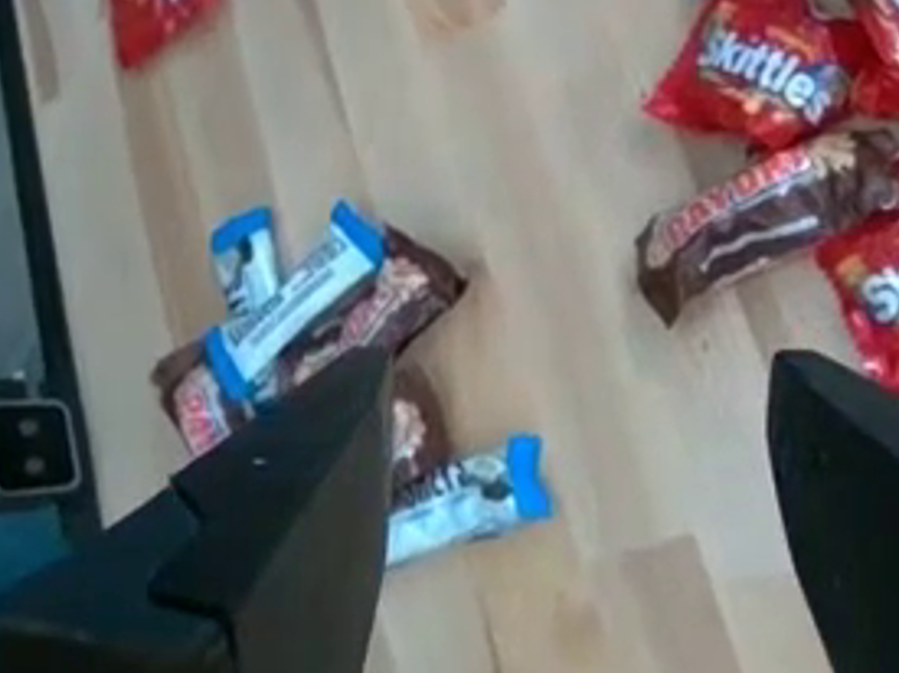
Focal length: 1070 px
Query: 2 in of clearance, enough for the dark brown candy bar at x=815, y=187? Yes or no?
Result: yes
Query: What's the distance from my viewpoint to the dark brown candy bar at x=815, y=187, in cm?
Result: approx. 34 cm
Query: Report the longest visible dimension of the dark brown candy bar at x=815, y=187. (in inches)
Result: approx. 4 in
